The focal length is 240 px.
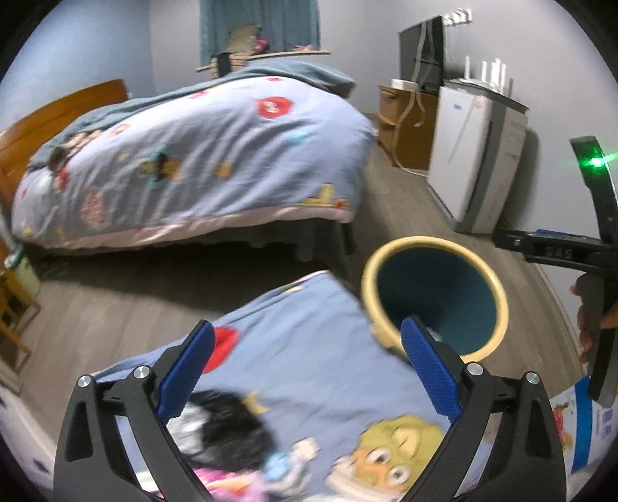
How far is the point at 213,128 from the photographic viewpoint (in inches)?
17.28

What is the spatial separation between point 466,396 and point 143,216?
0.704 meters

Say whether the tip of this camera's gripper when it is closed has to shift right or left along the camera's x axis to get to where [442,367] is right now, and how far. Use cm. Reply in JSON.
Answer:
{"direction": "right", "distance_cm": 4.9}

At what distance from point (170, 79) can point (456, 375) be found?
363.1 cm

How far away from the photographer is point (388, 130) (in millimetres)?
1319

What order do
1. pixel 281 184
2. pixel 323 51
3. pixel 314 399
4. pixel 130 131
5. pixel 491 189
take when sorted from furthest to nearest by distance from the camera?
pixel 323 51 → pixel 491 189 → pixel 130 131 → pixel 281 184 → pixel 314 399

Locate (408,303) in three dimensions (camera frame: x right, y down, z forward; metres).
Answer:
(0.233, 0.114, 0.518)

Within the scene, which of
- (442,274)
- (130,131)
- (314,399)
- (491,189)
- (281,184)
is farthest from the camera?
(491,189)

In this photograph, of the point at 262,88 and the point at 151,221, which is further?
the point at 151,221

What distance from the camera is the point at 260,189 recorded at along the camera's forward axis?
0.419m

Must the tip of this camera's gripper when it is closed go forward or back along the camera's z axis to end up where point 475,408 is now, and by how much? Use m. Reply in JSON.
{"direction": "back", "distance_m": 0.084}

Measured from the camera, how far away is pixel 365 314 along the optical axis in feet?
1.115

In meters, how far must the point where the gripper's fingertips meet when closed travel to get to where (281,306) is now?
0.231

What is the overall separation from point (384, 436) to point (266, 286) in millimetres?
542

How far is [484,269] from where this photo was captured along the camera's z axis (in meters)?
0.354

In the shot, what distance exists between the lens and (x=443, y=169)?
0.902 metres

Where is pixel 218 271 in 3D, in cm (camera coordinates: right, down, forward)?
(-29.6, 5.3, 74.0)

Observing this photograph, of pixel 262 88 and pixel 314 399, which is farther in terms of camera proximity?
pixel 262 88

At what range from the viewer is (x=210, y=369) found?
0.282 metres

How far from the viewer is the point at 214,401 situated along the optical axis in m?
0.215

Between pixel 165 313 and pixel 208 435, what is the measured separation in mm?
554

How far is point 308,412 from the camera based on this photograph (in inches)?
9.58

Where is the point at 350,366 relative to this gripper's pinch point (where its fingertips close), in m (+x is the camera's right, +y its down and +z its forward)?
(0.054, 0.111, 0.154)

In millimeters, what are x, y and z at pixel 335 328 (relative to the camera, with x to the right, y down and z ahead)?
(38, 104, 326)

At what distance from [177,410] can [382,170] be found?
1454 mm

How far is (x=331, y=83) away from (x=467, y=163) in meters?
0.571

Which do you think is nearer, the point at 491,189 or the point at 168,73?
the point at 491,189
